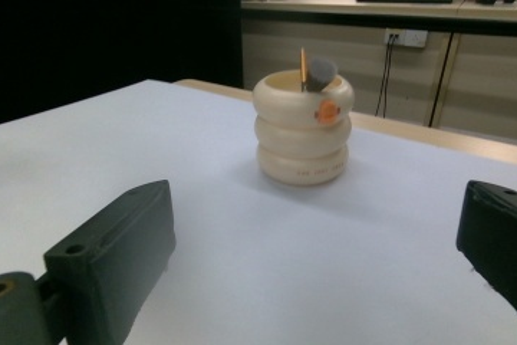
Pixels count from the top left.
Grasp planning: width of the cream holder near column 302, row 122 in centimeters?
9.7cm

Grasp planning: width of the makeup brush near column 320, row 66 in centimeters?
2.4cm

Looking at this photo, what's the depth of the cream holder near column 302, row 122 in centimeters?
28.4cm

